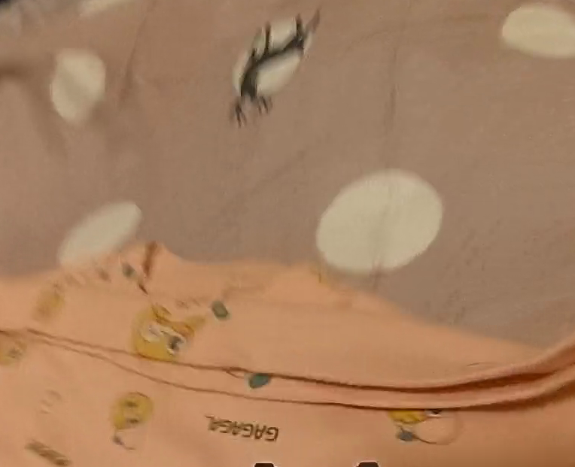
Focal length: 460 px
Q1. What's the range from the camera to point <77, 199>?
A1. 358 mm.

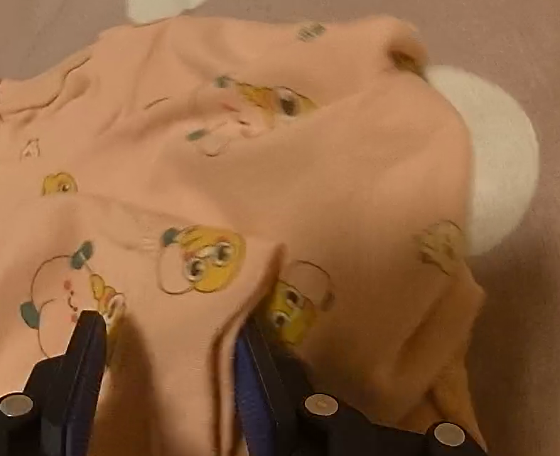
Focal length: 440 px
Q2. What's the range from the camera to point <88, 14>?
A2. 222 mm.

